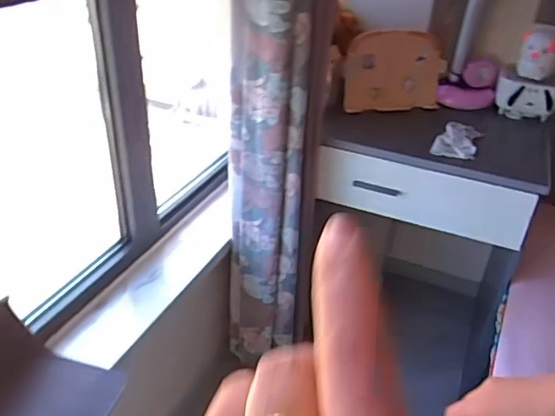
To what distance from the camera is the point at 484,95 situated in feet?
4.34

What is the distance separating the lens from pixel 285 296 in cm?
133.8

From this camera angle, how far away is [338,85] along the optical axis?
1273mm

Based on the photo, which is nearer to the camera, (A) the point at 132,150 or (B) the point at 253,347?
(A) the point at 132,150

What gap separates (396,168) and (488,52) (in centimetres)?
43.5

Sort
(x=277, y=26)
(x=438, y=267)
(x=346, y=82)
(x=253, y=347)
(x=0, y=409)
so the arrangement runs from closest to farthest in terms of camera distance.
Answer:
(x=0, y=409)
(x=277, y=26)
(x=346, y=82)
(x=253, y=347)
(x=438, y=267)

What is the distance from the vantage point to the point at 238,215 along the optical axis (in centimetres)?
125.1

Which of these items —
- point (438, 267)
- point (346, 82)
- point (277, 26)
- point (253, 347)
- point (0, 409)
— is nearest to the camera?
point (0, 409)

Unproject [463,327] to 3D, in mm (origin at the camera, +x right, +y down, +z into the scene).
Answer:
(583, 376, 1616)

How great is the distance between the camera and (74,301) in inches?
43.44

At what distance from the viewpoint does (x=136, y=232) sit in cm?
120.7

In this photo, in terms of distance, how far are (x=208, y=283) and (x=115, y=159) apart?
1.260 ft

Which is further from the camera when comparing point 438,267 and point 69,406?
point 438,267

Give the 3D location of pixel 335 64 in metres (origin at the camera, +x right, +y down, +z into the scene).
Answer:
(0.137, -0.339, 1.231)

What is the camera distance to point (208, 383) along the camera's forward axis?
4.510 feet

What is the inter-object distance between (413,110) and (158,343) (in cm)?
85.5

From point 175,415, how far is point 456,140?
96.0cm

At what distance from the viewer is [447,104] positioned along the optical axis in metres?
1.32

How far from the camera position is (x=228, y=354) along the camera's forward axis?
147.2 centimetres

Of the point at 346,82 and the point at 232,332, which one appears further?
the point at 232,332

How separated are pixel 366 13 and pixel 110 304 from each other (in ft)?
3.61

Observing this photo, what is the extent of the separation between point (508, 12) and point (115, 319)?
1158 mm

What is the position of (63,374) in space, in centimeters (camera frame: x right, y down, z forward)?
(-38.2, 29.8, 96.0)
